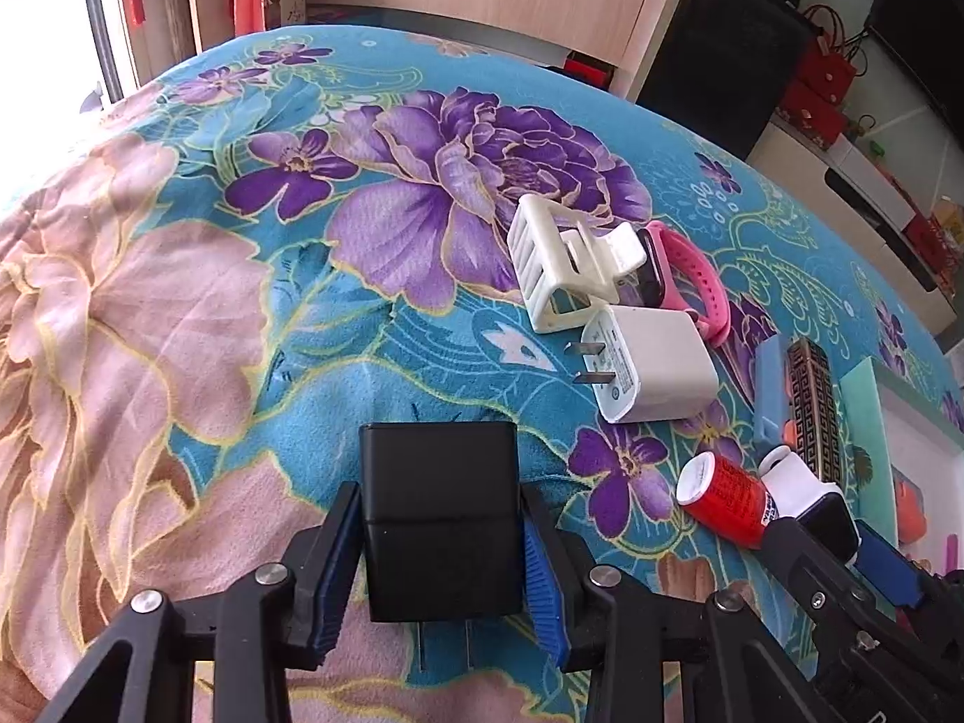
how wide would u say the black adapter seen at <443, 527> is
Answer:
1.5 inches
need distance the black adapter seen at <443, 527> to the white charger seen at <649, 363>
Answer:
3.5 inches
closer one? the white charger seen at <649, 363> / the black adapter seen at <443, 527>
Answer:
the black adapter
